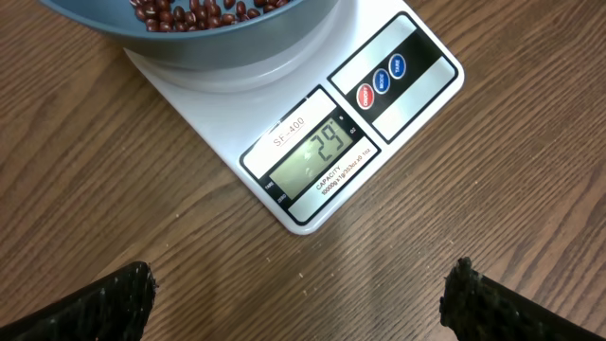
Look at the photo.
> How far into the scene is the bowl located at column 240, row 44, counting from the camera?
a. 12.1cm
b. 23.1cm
a.
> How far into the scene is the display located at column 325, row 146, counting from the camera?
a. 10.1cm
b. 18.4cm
b.
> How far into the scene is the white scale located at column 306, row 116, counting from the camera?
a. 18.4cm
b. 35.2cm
a.
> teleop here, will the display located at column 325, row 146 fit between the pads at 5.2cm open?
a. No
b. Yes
b.
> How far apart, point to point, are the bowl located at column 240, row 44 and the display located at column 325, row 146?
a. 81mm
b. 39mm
a.
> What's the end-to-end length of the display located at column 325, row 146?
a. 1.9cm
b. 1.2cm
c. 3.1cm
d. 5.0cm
d.
